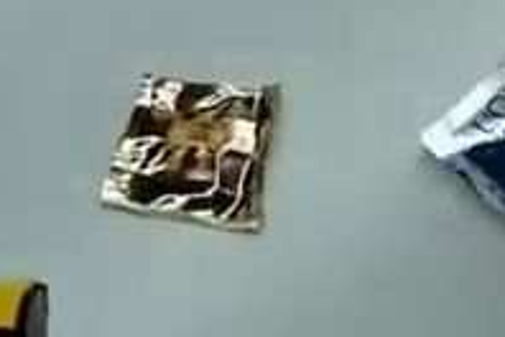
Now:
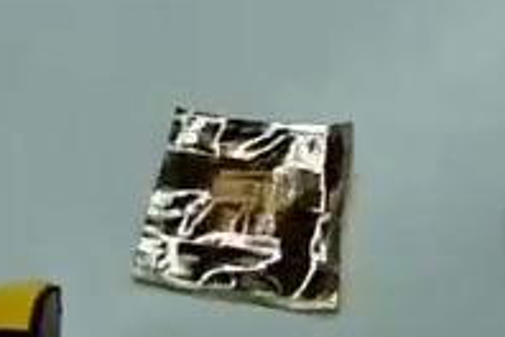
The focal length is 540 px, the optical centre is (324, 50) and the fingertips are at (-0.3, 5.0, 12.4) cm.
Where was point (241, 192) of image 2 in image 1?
[189, 137]
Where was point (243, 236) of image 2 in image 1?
[188, 171]
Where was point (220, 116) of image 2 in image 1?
[178, 80]
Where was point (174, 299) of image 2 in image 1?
[131, 221]
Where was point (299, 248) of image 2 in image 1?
[231, 181]
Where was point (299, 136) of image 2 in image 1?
[239, 94]
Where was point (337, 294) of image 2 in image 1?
[260, 217]
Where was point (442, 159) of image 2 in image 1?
[357, 116]
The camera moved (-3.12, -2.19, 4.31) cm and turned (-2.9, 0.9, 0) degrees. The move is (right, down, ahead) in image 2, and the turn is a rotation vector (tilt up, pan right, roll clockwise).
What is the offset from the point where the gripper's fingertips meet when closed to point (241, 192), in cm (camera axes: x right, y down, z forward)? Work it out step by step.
Same point in image 1: (189, 137)
Lens distortion: small
Without the rotation = (189, 137) rotated by (2.9, -0.9, 0) degrees = (181, 109)
Shift in y = 109 - 192 = -83 px
Pixels from centre = 109 - 50 = 59 px
Depth = (focal length · move down - pixels from centre · move ahead) / shift = (540 · (-2.19) - 59 · 4.31) / (-83) = (-1182.6 - 254.29) / (-83) = -1436.89 / (-83) = 17.3 cm
Right of the camera ≈ -2.7 cm
Down from the camera ≈ 4.7 cm
From the fingertips = (right, down, depth) - fingertips = (-2.7, 4.7, 17.3) - (-0.3, 5.0, 12.4) = (-2.4, -0.3, 4.9) cm
If I closed now, would that point be between the fingertips? no
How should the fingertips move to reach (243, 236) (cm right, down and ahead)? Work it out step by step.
Same point in image 1: (188, 171)
Lens distortion: large, but it has little effect on this depth
Without the rotation = (188, 171) rotated by (2.9, -0.9, 0) degrees = (180, 143)
Shift in y = 143 - 236 = -93 px
Pixels from centre = 143 - 50 = 93 px
Depth = (focal length · move down - pixels from centre · move ahead) / shift = (540 · (-2.19) - 93 · 4.31) / (-93) = (-1182.6 - 400.83) / (-93) = -1583.43 / (-93) = 17.0 cm
Right of the camera ≈ -2.7 cm
Down from the camera ≈ 6.2 cm
From the fingertips = (right, down, depth) - fingertips = (-2.7, 6.2, 17.0) - (-0.3, 5.0, 12.4) = (-2.4, 1.2, 4.6) cm
If I closed now, would that point be between the fingertips? no
